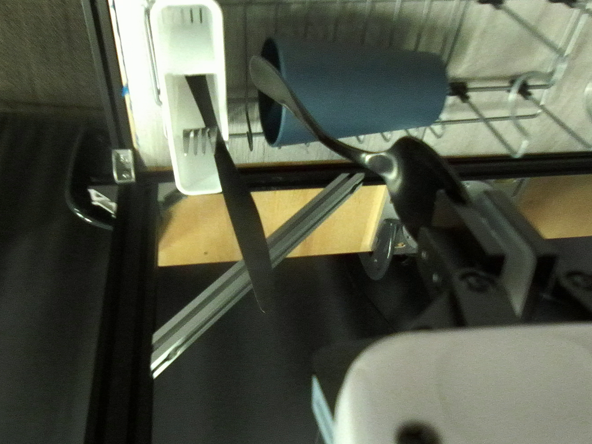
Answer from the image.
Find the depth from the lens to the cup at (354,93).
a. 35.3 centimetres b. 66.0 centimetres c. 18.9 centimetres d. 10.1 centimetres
a.

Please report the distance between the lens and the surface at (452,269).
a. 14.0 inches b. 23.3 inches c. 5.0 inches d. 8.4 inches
c.

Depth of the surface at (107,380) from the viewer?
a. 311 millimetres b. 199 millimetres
a.

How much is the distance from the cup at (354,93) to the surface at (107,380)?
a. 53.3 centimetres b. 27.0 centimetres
b.

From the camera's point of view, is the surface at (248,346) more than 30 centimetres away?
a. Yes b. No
a.

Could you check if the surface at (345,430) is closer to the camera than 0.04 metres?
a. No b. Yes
a.

